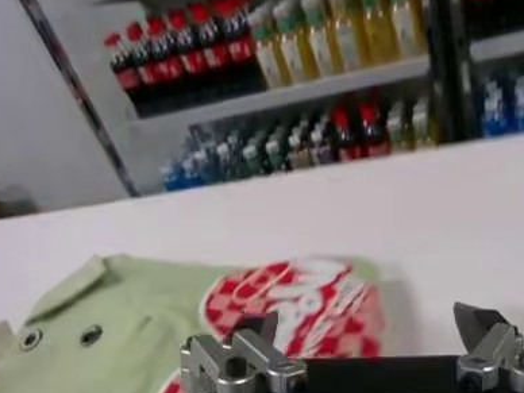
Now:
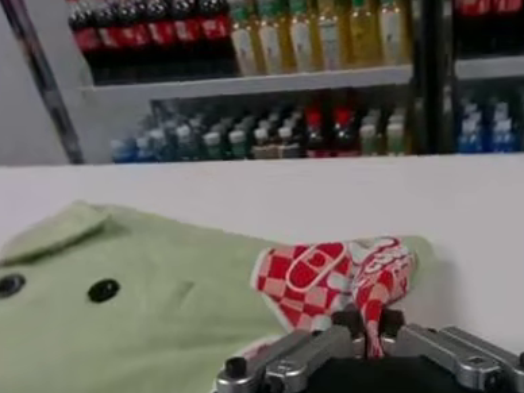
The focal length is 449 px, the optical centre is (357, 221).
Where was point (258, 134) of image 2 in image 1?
[292, 141]
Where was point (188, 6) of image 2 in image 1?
[213, 33]
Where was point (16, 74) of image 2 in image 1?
[66, 118]
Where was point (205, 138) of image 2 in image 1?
[244, 152]
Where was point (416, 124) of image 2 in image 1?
[439, 111]
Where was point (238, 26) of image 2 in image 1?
[260, 45]
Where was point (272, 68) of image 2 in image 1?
[296, 78]
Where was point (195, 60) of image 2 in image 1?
[225, 82]
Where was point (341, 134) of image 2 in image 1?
[369, 131]
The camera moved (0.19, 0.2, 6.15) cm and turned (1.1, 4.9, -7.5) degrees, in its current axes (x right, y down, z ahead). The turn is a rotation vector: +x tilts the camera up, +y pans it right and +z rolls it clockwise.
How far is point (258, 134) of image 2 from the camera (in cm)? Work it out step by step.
Same point in image 1: (292, 141)
Lens distortion: small
With the camera's turn undone = (292, 141) rotated by (-1.1, -4.9, 7.5) degrees = (263, 138)
Disparity in x = 263 - 258 = 5 px, too small to triangulate
Estimated depth ≈ 118.1 cm
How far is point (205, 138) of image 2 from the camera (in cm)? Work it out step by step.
Same point in image 1: (244, 152)
Lens distortion: small
With the camera's turn undone = (244, 152) rotated by (-1.1, -4.9, 7.5) degrees = (212, 142)
Disparity in x = 212 - 205 = 7 px, too small to triangulate
Estimated depth ≈ 121.1 cm
